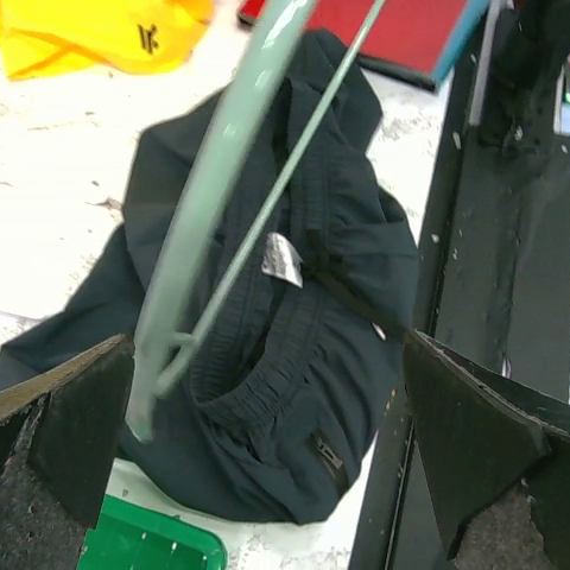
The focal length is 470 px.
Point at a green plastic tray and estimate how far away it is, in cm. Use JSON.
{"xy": [134, 537], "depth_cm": 35.9}
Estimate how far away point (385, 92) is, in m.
0.51
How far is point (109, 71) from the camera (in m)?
0.55
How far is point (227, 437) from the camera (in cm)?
34.6
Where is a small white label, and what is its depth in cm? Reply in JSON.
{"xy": [282, 261], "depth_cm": 39.1}
